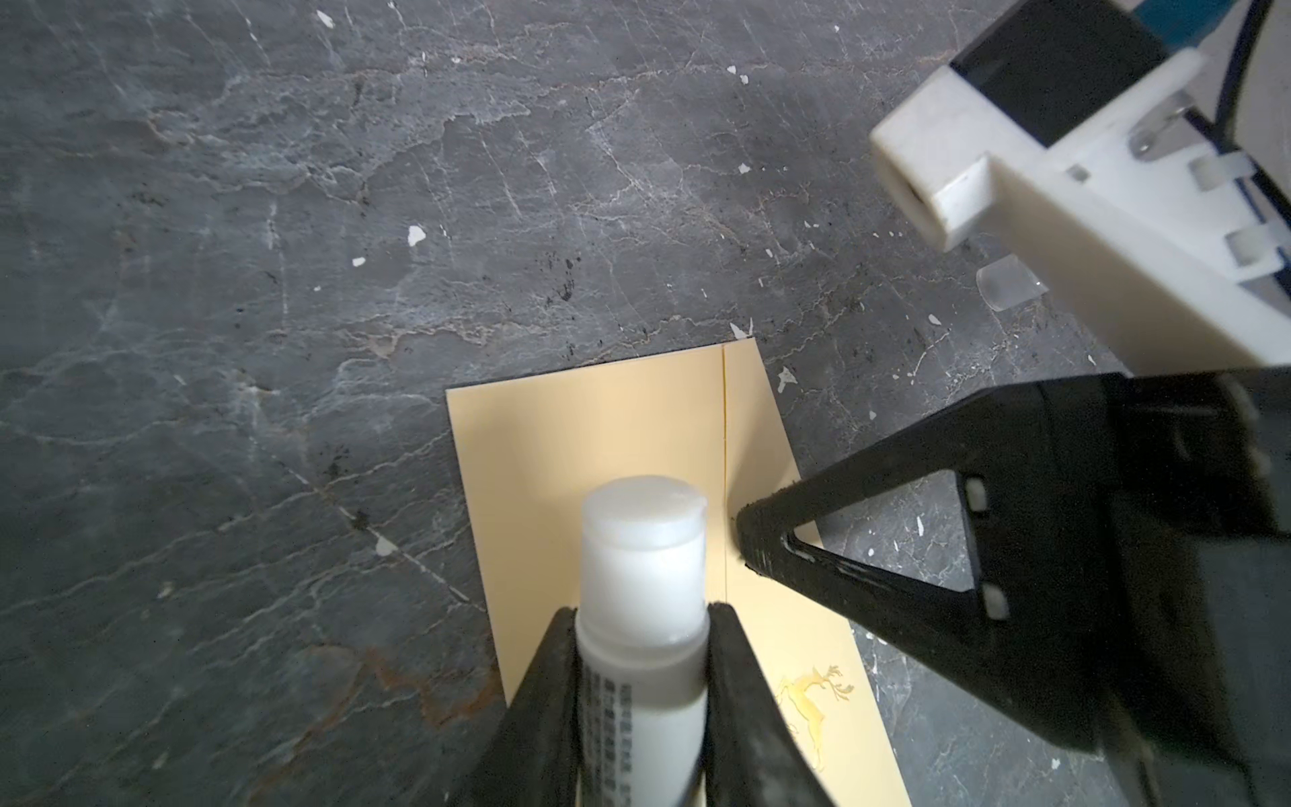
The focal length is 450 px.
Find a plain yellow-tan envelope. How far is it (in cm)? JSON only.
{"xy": [678, 413], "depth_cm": 14.8}
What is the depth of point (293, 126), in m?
0.122
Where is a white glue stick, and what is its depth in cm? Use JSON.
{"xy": [643, 615], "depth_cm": 7.2}
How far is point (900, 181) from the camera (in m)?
0.112
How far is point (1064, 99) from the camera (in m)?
0.093
